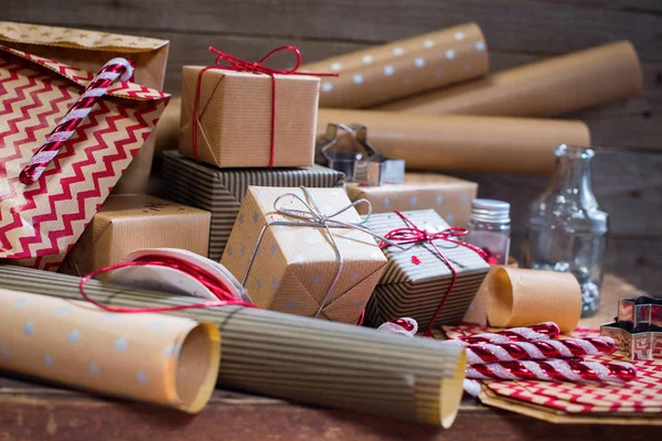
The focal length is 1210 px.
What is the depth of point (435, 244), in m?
1.03
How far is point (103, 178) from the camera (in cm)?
98.9
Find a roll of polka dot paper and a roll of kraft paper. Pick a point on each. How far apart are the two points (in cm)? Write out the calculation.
Roll of polka dot paper: at (403, 67), depth ~ 121.5 cm
Roll of kraft paper: at (462, 140), depth ~ 120.6 cm
Offset across the image ~ 9.4 cm
Depth offset = 121.5 - 120.6 = 0.9 cm
Distance = sqrt(offset across the image**2 + depth offset**2) = sqrt(9.4**2 + 0.9**2) = 9.4 cm
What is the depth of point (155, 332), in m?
0.84
